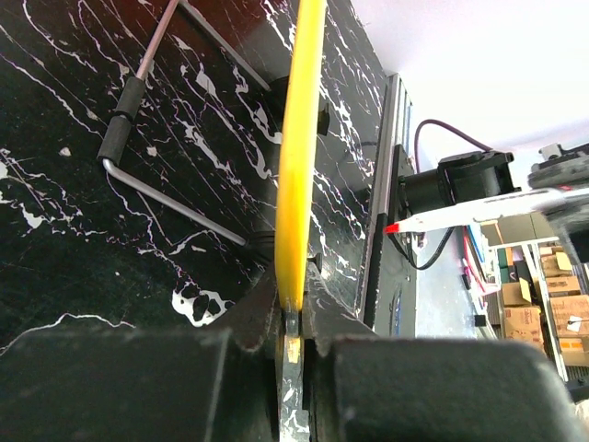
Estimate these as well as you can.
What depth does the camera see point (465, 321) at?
Depth: 76.4 centimeters.

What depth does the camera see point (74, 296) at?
Depth: 16.1 centimeters.

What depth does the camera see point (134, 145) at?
Depth: 20.2 centimeters.

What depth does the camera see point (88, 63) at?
Depth: 18.9 centimeters.

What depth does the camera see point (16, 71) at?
Depth: 16.0 centimeters.

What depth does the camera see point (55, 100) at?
Depth: 17.1 centimeters.

